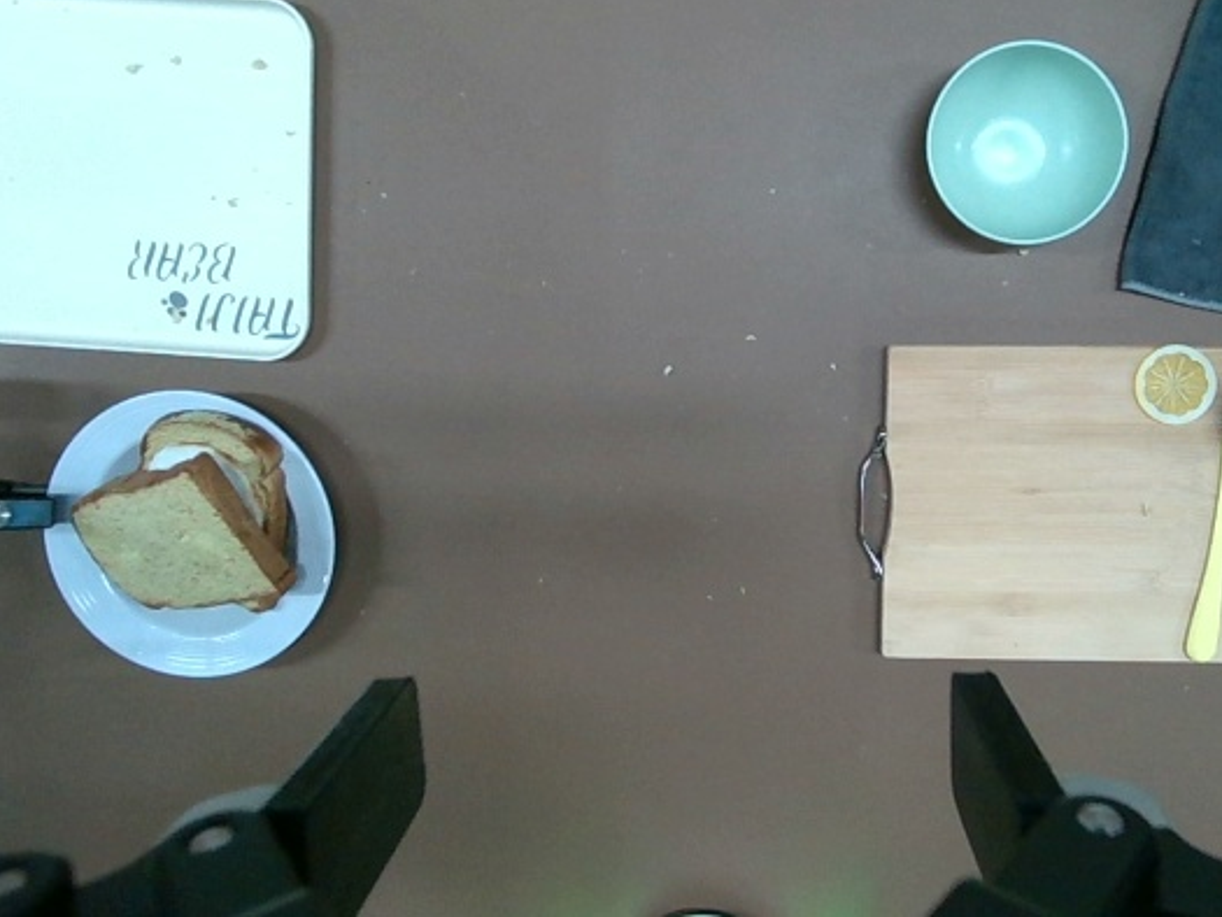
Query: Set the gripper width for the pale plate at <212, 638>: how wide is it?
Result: 0.224 m
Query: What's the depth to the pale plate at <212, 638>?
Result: 0.683 m
